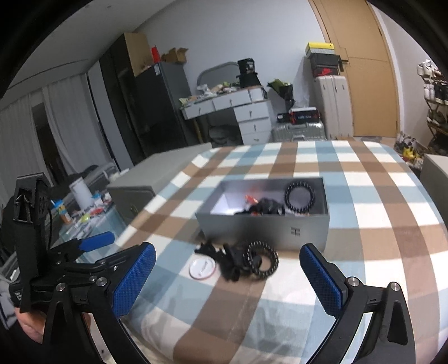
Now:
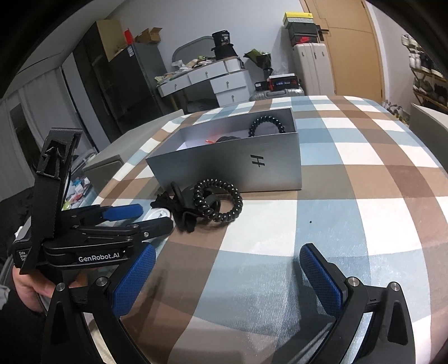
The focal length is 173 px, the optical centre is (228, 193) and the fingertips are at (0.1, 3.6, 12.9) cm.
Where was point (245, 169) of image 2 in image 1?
[283, 236]
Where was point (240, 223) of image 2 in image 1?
[276, 277]
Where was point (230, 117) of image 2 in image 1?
[265, 172]
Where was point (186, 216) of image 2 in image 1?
[235, 270]
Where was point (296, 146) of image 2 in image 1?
[327, 224]
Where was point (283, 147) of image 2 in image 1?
[317, 224]
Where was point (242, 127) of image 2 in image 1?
[278, 188]
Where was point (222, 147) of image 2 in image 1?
[267, 218]
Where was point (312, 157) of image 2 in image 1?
[334, 219]
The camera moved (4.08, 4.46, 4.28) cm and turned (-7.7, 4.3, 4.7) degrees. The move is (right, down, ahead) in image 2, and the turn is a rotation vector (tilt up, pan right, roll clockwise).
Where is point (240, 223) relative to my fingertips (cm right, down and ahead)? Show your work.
Match in image 1: (276, 277)
Lens distortion: too large to triangulate
Depth ≈ 16.5 cm
Right of the camera = (x - centre x) · depth / focal length = (240 - 228) · 16.5 / 173 = 1.1 cm
Down from the camera = (y - centre y) · depth / focal length = (223 - 193) · 16.5 / 173 = 2.9 cm
Offset = (right, down, depth) - fingertips = (1.1, 2.9, 16.5) - (0.1, 3.6, 12.9) = (1.0, -0.7, 3.6) cm
Is that point where the fingertips would close? no
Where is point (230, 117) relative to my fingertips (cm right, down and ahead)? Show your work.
Match in image 1: (265, 172)
Lens distortion: too large to triangulate
Depth ≈ 23.5 cm
Right of the camera ≈ 0.2 cm
Down from the camera ≈ -11.2 cm
Offset = (right, down, depth) - fingertips = (0.2, -11.2, 23.5) - (0.1, 3.6, 12.9) = (0.1, -14.8, 10.6) cm
Is that point where the fingertips would close? no
